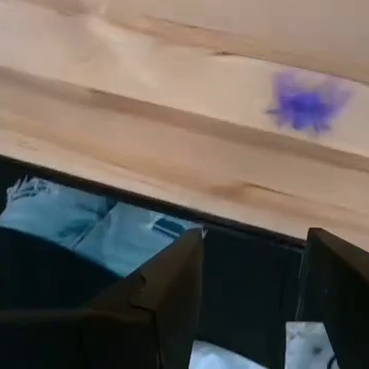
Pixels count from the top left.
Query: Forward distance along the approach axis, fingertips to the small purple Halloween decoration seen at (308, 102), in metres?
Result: 0.030 metres in the pointing direction.
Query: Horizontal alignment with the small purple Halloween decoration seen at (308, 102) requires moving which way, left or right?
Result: That's right.
